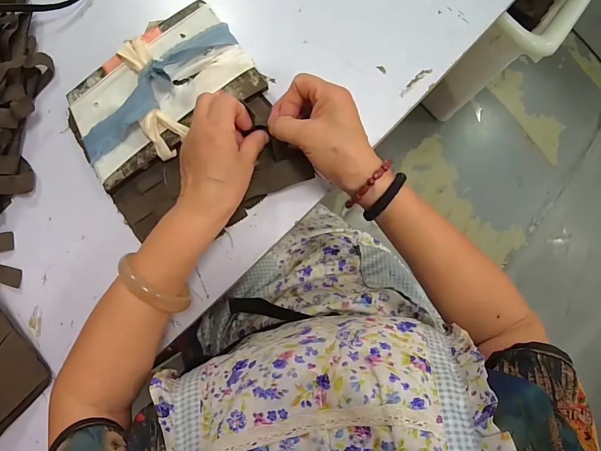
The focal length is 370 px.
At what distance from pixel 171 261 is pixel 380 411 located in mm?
196

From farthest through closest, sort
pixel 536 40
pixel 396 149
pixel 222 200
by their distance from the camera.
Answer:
pixel 396 149 → pixel 536 40 → pixel 222 200

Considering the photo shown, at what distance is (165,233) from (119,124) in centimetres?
14.3

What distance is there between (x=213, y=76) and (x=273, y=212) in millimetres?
149

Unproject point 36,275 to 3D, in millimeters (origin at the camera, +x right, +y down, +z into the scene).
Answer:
(-319, 58, 366)

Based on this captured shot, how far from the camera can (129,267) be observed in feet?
0.923

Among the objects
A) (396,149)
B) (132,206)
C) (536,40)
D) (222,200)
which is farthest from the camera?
(396,149)

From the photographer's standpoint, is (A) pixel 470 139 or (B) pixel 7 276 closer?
(B) pixel 7 276

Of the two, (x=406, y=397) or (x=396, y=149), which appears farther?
(x=396, y=149)

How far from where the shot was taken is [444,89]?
2.803 feet

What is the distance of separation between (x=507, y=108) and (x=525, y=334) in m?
1.082

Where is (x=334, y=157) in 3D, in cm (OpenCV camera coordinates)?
(2.7, -5.3, 28.7)

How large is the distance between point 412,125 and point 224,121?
0.859 metres

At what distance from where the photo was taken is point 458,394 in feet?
0.718

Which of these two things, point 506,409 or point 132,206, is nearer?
point 506,409

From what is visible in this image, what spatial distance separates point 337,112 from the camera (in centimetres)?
28.7

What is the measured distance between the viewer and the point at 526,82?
107.7cm

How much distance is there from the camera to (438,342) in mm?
274

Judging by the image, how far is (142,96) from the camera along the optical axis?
335 mm

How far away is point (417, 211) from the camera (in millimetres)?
289

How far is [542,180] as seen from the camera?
3.462ft

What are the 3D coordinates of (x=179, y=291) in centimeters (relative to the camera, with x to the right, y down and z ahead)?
(-10.2, 5.6, 29.9)

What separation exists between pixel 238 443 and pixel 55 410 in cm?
17.4
